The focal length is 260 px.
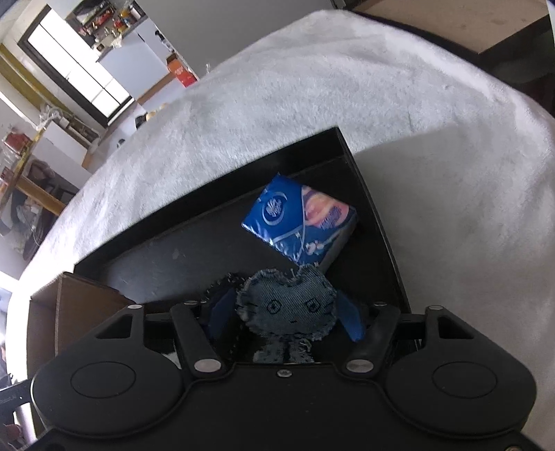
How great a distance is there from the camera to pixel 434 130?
17.0cm

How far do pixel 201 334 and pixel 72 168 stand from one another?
1912 millimetres

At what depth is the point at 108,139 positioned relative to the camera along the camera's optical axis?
2.08m

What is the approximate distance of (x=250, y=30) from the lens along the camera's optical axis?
101.1 centimetres

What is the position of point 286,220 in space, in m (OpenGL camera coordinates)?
(0.002, 0.006, -0.166)

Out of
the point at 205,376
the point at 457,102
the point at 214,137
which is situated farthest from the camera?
the point at 214,137

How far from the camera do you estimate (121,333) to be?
0.252 ft

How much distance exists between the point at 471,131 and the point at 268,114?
0.21 m

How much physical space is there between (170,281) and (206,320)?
146 millimetres

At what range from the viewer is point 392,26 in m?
0.25

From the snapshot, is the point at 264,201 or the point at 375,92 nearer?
the point at 264,201

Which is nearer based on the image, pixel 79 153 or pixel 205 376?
pixel 205 376

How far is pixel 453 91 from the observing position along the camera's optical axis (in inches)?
6.91

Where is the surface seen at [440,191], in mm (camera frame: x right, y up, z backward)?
(104, 25, -147)

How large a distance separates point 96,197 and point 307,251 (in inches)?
19.99

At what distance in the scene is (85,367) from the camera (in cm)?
4.8

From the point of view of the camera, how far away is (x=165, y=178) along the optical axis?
12.69 inches

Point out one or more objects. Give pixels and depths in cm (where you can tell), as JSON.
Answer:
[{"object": "blue tissue pack", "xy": [298, 222], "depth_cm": 16.2}, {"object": "black doll", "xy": [222, 288]}, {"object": "brown board", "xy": [486, 24]}, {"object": "black tray", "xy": [166, 250], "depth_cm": 23.7}, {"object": "denim doll", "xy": [287, 308], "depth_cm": 14.3}]
